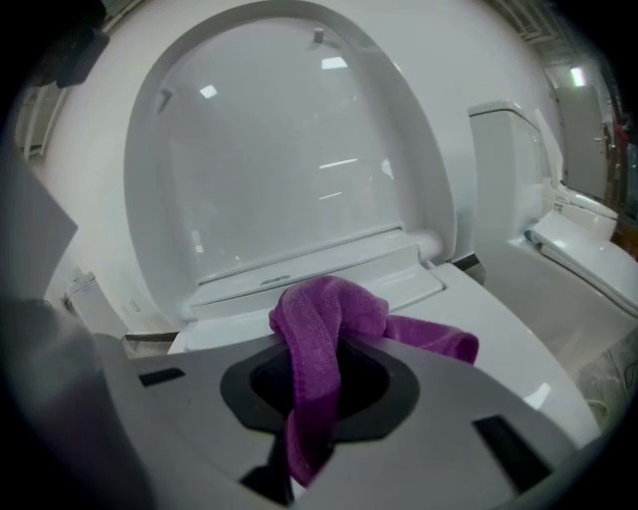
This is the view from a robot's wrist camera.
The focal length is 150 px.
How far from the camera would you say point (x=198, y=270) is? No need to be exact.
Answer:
Depth: 19 cm.
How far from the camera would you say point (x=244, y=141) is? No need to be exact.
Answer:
Depth: 16 cm.
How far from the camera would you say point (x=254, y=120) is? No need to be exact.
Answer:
Depth: 15 cm.
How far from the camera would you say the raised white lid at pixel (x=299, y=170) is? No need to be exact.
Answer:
Depth: 18 cm.
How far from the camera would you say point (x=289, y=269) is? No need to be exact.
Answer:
Depth: 19 cm.
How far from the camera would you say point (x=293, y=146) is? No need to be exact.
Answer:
Depth: 17 cm.
